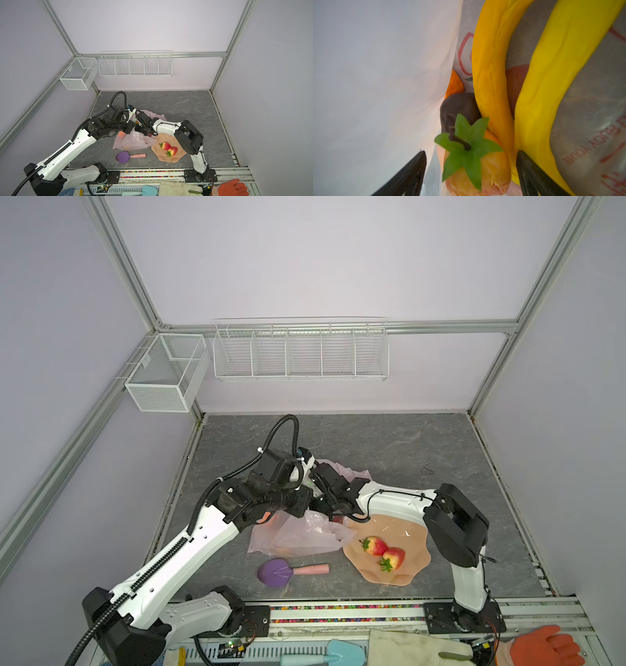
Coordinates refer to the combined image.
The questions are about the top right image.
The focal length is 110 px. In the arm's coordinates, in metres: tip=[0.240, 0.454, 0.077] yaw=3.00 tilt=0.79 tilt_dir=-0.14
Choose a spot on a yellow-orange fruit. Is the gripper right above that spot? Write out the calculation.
Yellow-orange fruit: at (492, 170)
Where the gripper would land: (469, 157)
Offset right in the picture ~ 0.021 m
Offset up in the picture ~ 0.002 m
Picture right, in the arm's axes = (cos(yaw), sin(yaw)) = (cos(3.00), sin(3.00)) = (-0.990, 0.141)
Picture up, in the arm's axes = (-sin(yaw), cos(yaw)) = (-0.141, -0.990)
Move = offset right * picture right + offset up * picture up = 0.021 * (-0.990, 0.141) + 0.002 * (-0.141, -0.990) = (-0.021, 0.001) m
Target = tip + move = (0.240, 0.454) + (-0.021, 0.001) = (0.219, 0.455) m
Distance to move = sqrt((-0.021)**2 + 0.001**2) = 0.021 m
Lined up (within 0.02 m)? 0.021 >= 0.02, so no
